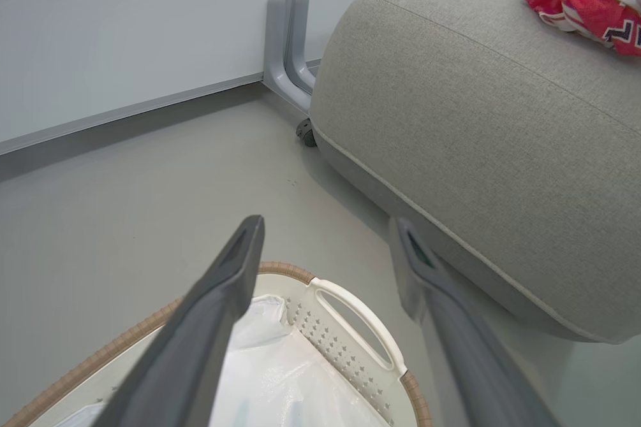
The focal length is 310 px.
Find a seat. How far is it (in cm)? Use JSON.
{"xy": [514, 148], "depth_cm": 32.9}
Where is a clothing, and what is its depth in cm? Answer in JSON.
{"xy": [585, 16], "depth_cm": 31.0}
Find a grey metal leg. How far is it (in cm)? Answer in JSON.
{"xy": [275, 48], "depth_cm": 65.0}
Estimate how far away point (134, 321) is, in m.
0.380
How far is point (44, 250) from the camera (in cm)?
41.3
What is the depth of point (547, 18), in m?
0.344
